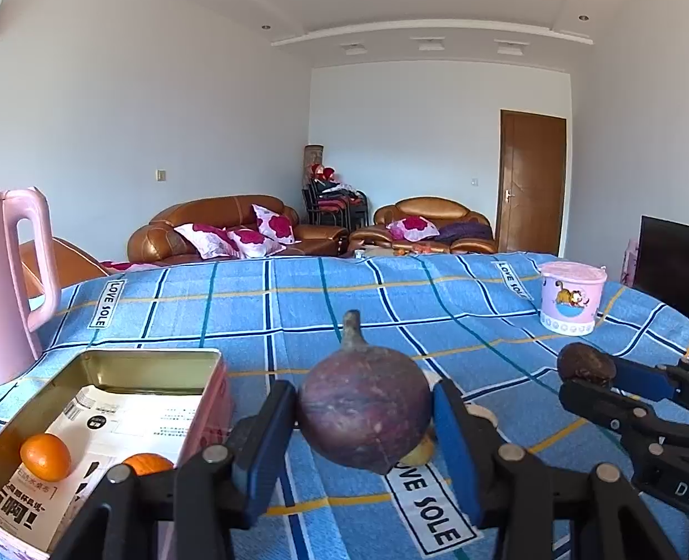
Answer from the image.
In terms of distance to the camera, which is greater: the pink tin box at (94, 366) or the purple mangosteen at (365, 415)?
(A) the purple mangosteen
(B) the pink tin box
(B) the pink tin box
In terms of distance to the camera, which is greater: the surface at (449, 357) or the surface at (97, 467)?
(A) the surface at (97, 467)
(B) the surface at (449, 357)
(B) the surface at (449, 357)
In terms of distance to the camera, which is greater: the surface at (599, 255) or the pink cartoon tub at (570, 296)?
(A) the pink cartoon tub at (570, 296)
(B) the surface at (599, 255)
(B) the surface at (599, 255)
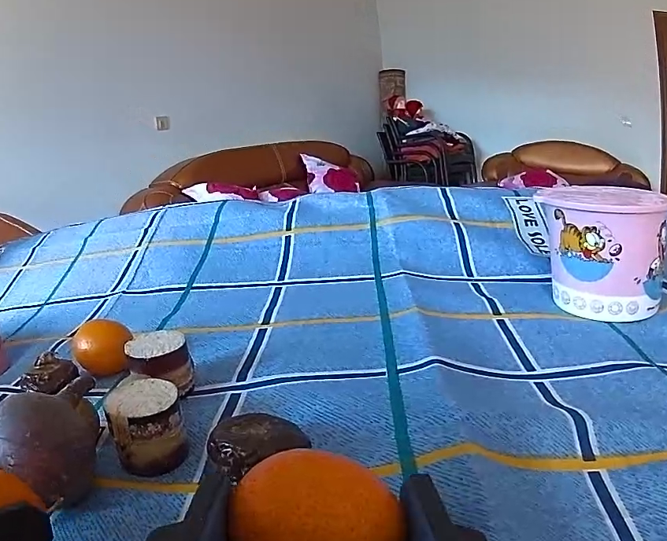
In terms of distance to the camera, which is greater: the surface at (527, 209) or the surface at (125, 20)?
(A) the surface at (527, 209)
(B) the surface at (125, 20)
(B) the surface at (125, 20)
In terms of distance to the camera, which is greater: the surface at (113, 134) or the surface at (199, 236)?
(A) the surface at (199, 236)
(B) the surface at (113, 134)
(B) the surface at (113, 134)
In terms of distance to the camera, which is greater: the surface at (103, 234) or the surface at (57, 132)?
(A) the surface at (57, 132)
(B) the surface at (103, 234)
(A) the surface at (57, 132)
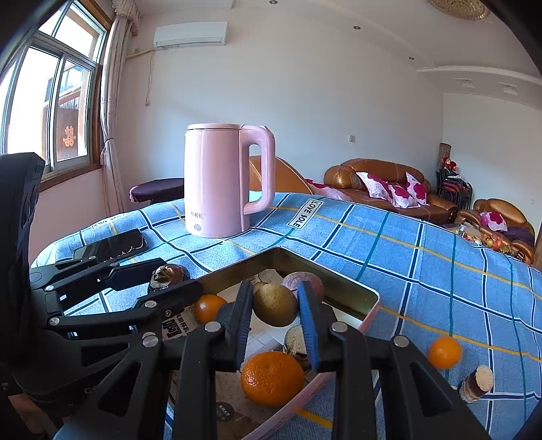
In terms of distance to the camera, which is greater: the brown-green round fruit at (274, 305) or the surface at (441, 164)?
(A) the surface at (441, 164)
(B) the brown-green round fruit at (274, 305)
(A) the surface at (441, 164)
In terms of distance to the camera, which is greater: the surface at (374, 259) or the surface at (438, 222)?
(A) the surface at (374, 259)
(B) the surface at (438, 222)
(B) the surface at (438, 222)
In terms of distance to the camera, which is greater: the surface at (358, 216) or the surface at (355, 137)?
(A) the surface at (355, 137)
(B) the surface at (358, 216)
(A) the surface at (355, 137)
